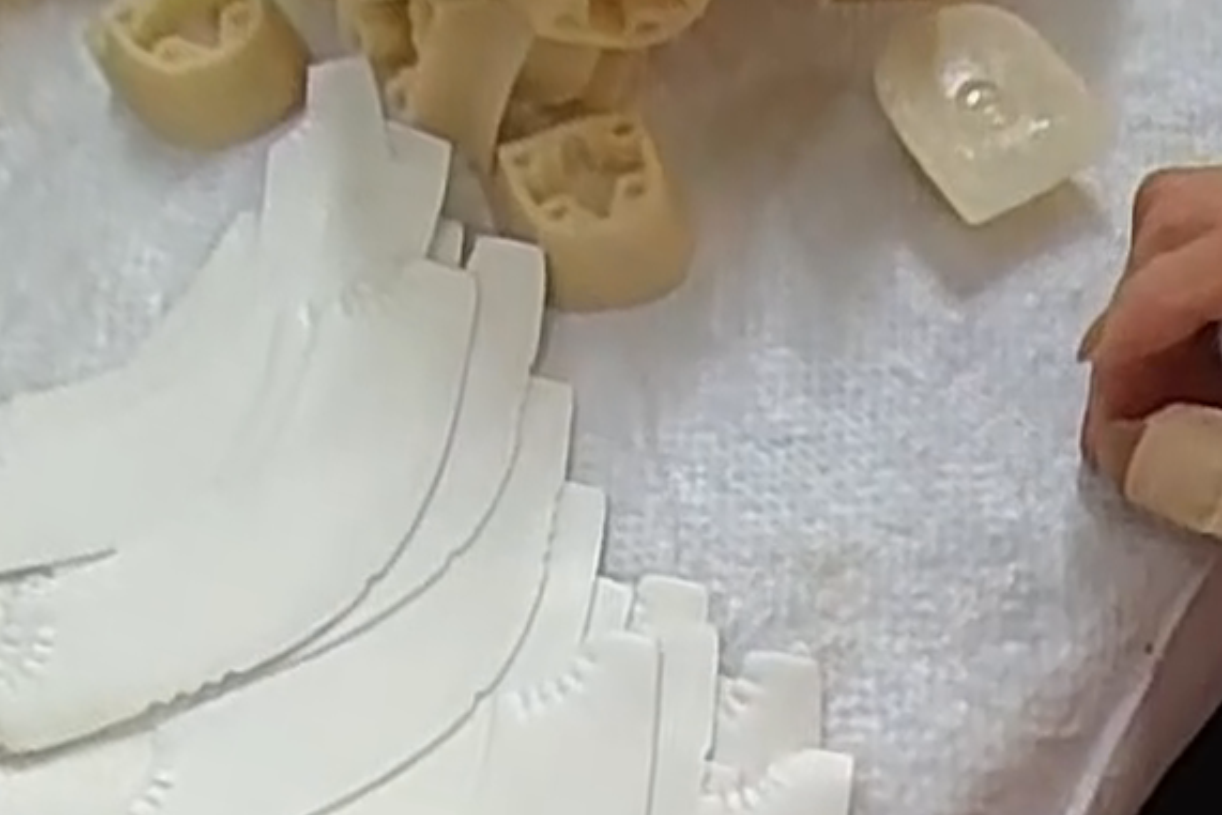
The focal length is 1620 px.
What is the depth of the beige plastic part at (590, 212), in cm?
33.4
